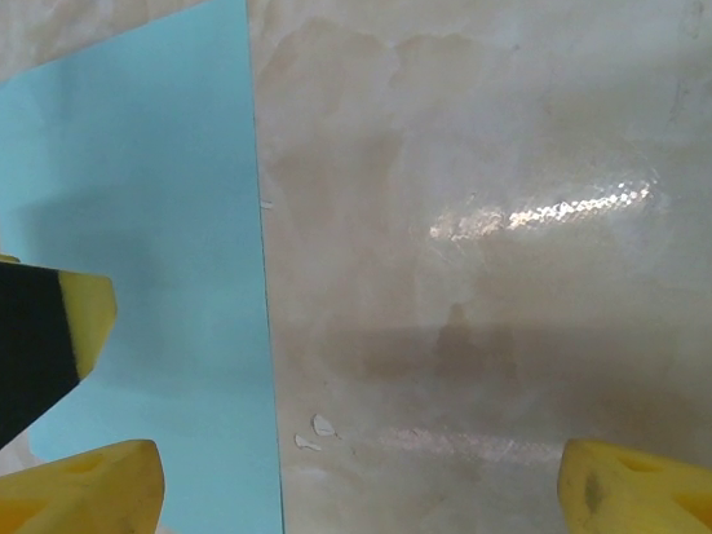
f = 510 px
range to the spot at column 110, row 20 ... 0.186 m.
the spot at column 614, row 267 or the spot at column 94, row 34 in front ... The spot at column 614, row 267.
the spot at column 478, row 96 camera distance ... 0.113 m.
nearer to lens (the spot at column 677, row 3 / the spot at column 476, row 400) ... The spot at column 677, row 3.
